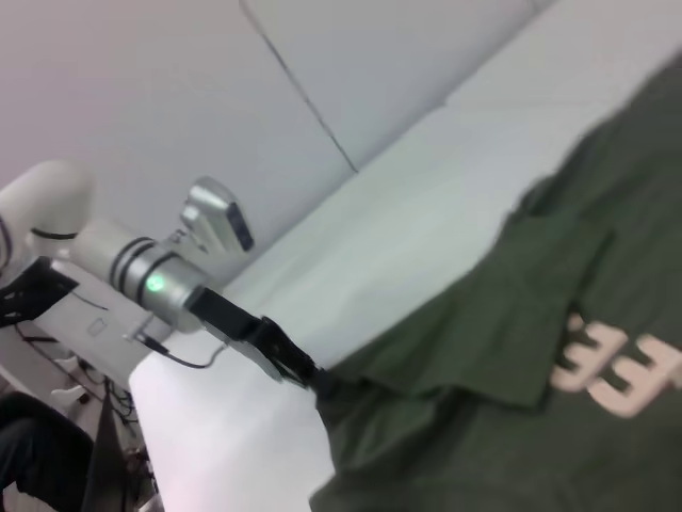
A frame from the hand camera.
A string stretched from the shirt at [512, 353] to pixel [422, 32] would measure 0.67m.
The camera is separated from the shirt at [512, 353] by 0.44m.
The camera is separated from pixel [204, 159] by 0.91m.
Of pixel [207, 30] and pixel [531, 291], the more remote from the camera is pixel [207, 30].
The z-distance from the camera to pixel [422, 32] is 0.98m.
